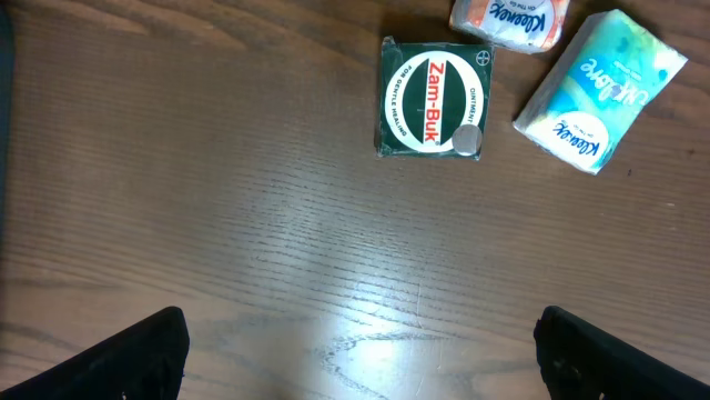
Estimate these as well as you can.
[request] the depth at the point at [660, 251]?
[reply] about 247 mm
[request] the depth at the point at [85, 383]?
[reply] about 66 mm
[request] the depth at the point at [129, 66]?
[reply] about 224 mm
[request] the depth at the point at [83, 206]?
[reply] about 251 mm
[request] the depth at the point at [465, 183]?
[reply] about 238 mm
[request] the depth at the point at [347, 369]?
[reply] about 282 mm
